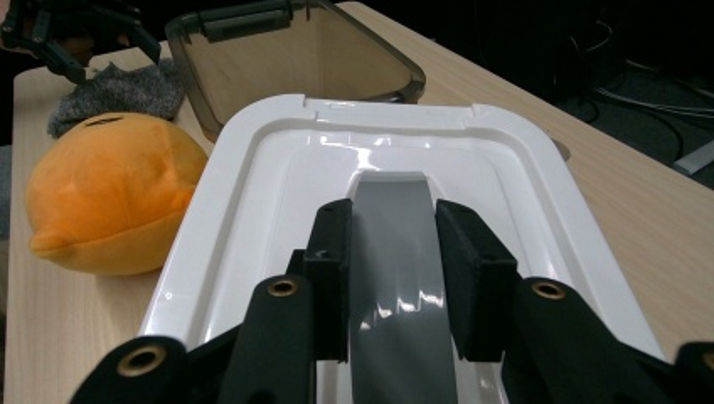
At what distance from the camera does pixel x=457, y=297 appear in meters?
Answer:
About 0.081 metres.
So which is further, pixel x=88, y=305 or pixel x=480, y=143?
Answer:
Pixel x=88, y=305.
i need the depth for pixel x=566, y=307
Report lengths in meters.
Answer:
About 0.064 metres.
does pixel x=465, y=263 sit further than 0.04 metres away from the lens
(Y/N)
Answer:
Y.
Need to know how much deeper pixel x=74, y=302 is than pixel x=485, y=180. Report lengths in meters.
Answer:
About 0.115 metres.
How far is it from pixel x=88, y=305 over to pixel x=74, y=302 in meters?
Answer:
About 0.013 metres.
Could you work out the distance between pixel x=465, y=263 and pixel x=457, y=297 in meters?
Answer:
About 0.009 metres.
